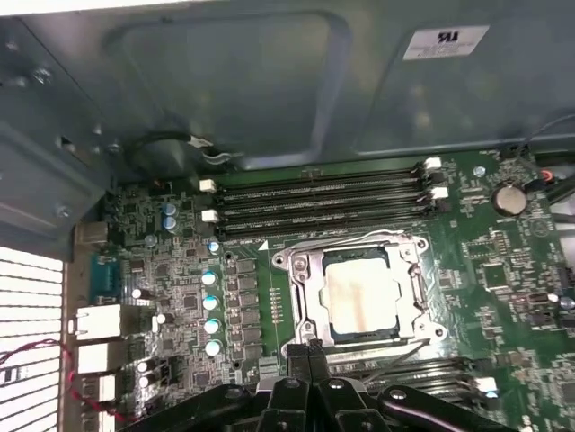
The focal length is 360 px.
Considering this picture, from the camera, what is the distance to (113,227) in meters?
0.221

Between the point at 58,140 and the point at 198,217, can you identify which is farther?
the point at 198,217

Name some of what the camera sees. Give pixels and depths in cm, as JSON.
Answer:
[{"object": "pale silver-beige square cpu", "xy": [361, 296], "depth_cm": 21.8}]

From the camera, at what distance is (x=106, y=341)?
0.634 ft

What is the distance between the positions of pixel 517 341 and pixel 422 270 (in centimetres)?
7.2

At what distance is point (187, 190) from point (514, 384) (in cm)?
24.0

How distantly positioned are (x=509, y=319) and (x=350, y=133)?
15.5 centimetres

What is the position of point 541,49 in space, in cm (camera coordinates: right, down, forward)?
(11.3, -7.5, 15.6)

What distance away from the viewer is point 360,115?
196mm

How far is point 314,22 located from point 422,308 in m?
0.173

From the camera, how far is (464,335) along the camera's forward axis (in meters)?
0.222

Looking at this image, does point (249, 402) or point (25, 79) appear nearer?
point (249, 402)

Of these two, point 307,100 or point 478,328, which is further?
point 478,328

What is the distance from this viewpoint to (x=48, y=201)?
15.6cm

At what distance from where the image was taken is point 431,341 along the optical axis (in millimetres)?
219

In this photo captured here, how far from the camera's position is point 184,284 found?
0.739 feet

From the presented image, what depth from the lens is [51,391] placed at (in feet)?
0.558

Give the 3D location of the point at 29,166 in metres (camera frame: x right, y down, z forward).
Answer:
(-0.101, -0.021, 0.139)
